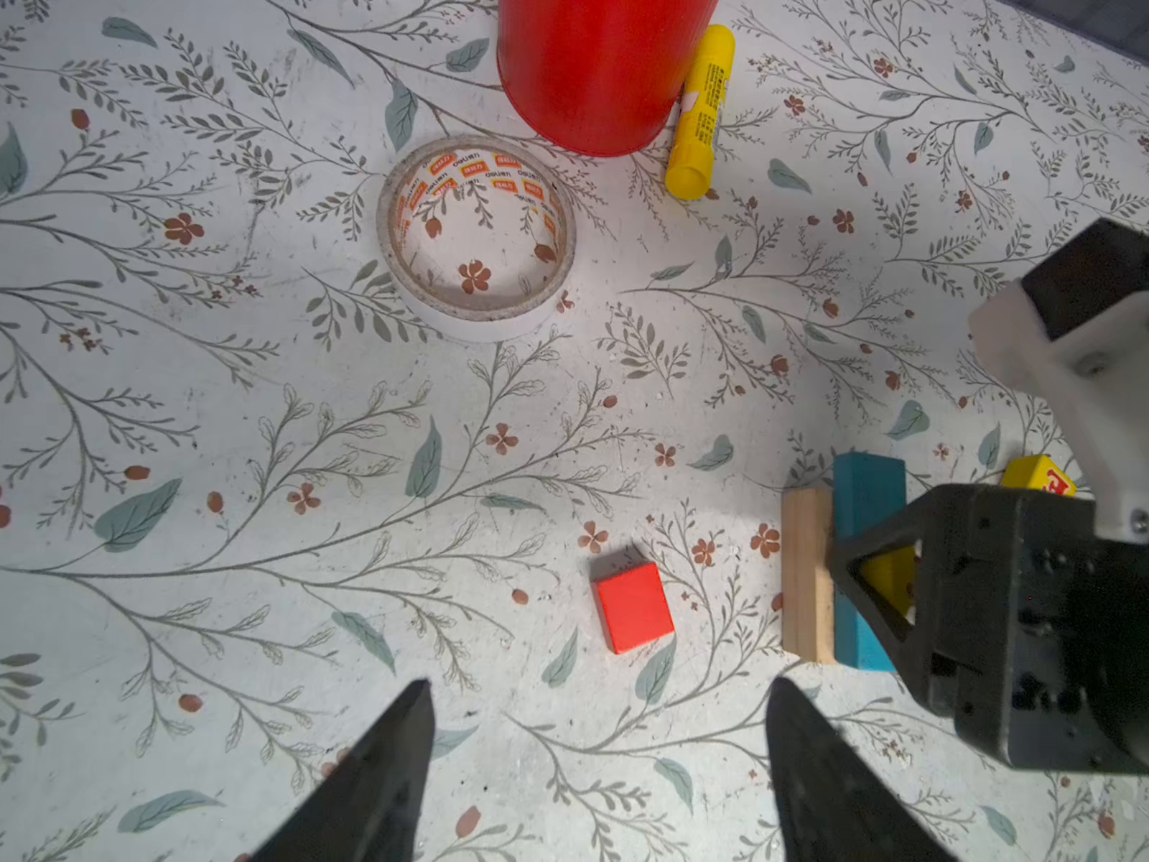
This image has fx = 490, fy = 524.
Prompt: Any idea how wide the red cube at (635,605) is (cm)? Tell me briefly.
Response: Maybe 3.1 centimeters.

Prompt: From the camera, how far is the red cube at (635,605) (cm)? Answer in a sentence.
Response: That's 21.9 centimeters.

